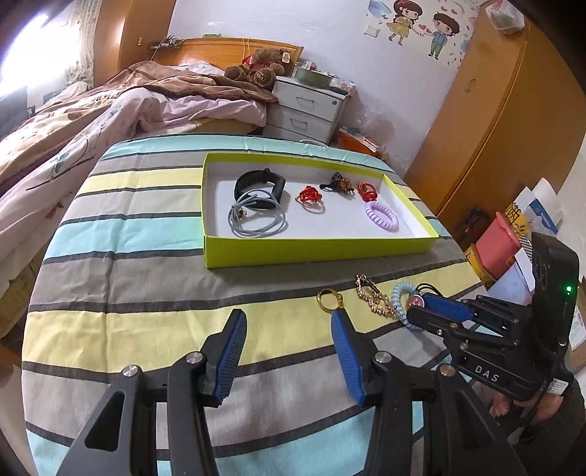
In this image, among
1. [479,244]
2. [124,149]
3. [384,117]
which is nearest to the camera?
[124,149]

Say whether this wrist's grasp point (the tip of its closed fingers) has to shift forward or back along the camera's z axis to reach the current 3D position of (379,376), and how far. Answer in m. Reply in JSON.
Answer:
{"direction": "back", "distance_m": 0.061}

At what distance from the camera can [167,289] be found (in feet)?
0.49

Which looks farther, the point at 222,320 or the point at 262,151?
the point at 262,151

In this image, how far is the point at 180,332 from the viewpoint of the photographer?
13.3cm

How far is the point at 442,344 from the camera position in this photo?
7.12 inches

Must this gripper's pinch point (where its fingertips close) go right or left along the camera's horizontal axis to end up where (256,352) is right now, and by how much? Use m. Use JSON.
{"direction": "left", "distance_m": 0.023}

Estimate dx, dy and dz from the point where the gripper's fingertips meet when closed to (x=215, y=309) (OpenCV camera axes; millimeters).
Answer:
(-54, 4, 22)

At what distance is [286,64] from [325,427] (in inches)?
64.12

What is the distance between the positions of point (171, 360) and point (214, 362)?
0.07 meters

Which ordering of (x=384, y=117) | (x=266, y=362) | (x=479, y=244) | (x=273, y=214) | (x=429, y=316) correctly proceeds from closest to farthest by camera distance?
(x=266, y=362) → (x=429, y=316) → (x=273, y=214) → (x=479, y=244) → (x=384, y=117)

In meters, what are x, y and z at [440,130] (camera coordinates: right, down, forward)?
(0.923, -0.776, 1.004)

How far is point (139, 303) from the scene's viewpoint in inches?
5.30

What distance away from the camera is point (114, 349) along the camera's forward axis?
107 mm

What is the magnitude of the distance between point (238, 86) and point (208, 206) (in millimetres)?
1183

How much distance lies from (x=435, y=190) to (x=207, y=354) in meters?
1.18

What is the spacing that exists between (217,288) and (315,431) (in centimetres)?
12.6

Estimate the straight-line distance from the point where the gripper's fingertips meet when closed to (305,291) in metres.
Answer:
0.06

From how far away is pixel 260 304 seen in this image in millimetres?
166

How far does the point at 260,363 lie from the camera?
5.37 inches

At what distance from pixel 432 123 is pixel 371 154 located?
1.919ft

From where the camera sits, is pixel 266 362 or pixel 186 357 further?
pixel 266 362

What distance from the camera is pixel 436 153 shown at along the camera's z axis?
3.299 feet

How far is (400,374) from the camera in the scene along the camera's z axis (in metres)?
0.07

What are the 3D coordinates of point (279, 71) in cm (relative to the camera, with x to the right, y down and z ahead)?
(-6.5, -107.0, 97.5)

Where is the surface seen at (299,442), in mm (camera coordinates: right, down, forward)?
(6, 117, 106)

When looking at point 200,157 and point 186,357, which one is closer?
point 186,357
